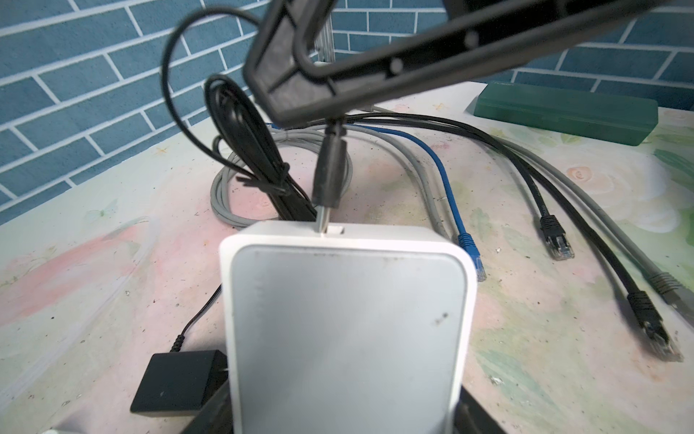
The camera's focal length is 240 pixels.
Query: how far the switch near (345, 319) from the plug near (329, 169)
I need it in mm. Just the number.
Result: 38
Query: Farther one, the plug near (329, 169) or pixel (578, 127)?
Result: pixel (578, 127)
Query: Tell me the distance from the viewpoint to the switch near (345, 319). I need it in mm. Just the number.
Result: 67
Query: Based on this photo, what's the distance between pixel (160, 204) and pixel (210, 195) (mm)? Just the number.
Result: 80
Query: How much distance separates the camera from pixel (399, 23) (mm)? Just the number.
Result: 549
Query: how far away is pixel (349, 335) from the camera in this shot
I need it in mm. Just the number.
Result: 67
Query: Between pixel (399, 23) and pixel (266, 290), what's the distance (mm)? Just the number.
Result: 689
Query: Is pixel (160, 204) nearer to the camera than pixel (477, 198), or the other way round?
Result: pixel (477, 198)
